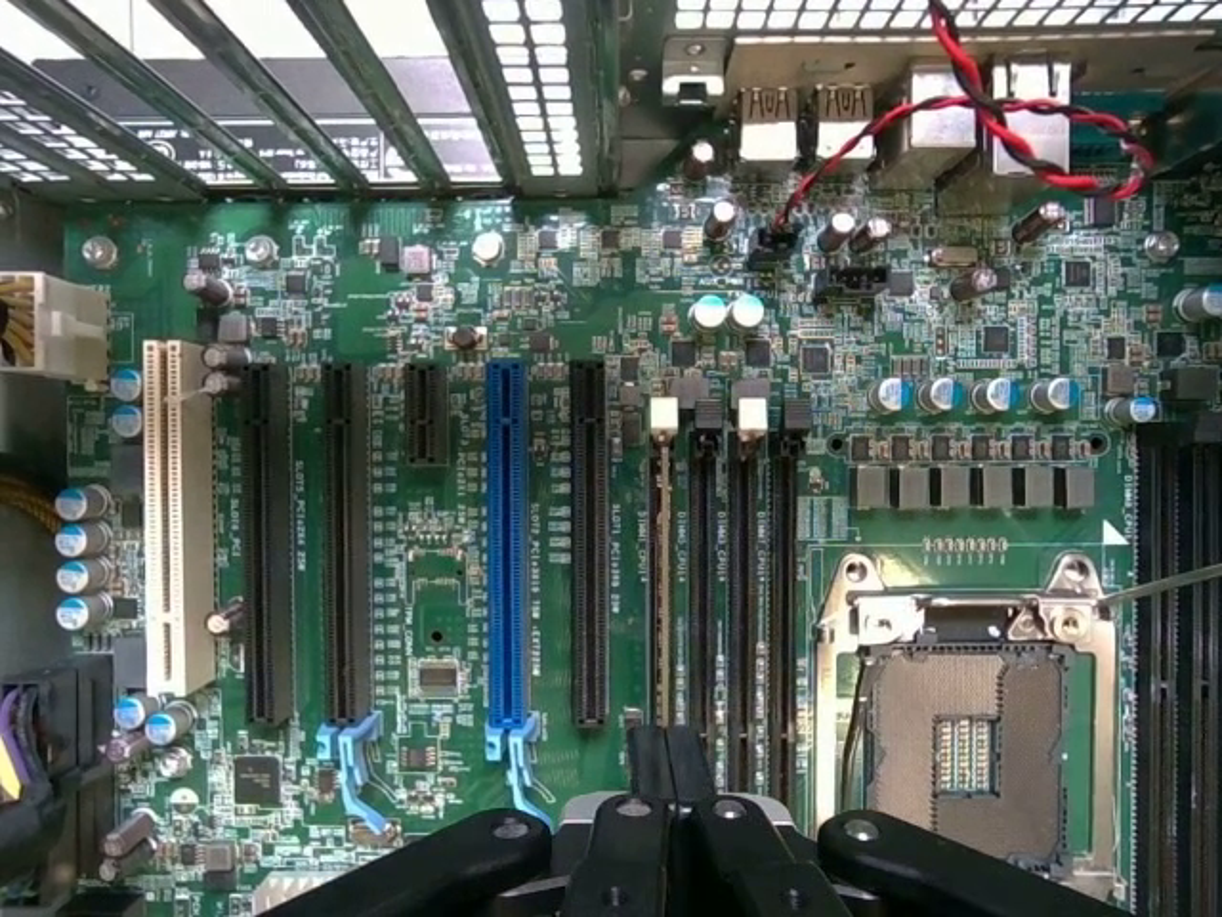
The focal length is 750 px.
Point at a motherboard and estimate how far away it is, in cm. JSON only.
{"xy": [455, 495], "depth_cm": 19.3}
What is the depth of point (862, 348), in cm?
19.2
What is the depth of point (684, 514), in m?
0.191
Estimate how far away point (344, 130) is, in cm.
19.4
